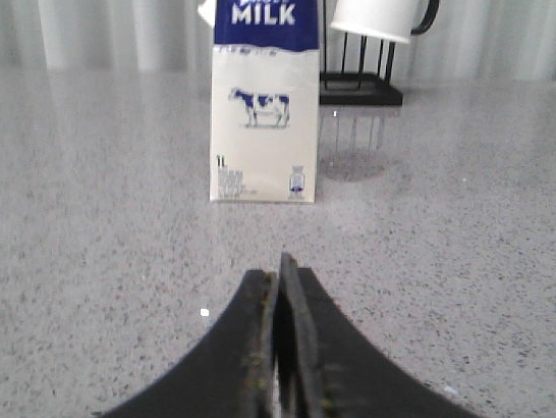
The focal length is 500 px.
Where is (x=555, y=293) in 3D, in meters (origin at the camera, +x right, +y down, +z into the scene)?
(0.149, 0.045, 0.272)

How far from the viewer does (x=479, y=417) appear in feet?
0.21

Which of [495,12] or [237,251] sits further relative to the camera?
[495,12]

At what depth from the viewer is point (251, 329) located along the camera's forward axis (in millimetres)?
88

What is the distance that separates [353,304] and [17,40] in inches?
27.82

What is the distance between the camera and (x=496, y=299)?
26.6 centimetres

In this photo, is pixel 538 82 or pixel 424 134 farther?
pixel 538 82

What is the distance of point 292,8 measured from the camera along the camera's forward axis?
28.5 cm

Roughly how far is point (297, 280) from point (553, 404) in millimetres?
155

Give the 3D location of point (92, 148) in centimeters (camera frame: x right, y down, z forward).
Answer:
(-16.4, -5.4, 43.9)

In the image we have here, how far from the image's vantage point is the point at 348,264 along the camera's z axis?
0.949 ft

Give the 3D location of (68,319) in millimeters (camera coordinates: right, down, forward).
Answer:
(-99, 52, 239)

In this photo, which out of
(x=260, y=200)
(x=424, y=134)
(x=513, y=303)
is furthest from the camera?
(x=424, y=134)

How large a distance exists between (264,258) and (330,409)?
0.23 m

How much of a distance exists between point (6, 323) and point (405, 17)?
475 mm

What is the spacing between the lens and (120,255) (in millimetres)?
289

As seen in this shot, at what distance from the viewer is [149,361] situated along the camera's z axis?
0.714 ft

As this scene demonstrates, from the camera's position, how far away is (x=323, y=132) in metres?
0.51

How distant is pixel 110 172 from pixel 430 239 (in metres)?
0.24

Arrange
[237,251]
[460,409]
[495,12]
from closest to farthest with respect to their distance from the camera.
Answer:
[460,409]
[237,251]
[495,12]

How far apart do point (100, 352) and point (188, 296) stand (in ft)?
0.17

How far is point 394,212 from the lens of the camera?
350 mm

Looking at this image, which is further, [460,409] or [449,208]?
[449,208]
